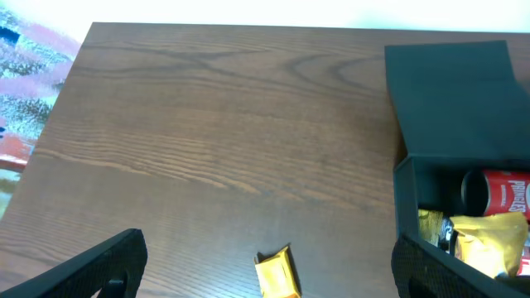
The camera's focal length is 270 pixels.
Suppose a sheet of paper hides the photo's right half. Would most of the yellow packet @ [492, 235] be hidden? -> yes
If air were blown at the can @ [495, 189] from the outside inward toward the photo's middle, which way would the can @ [495, 189] be pushed, left or right? -> left
If the photo were rotated 360 degrees, which side would the can @ [495, 189] end up on, left or right? -> right
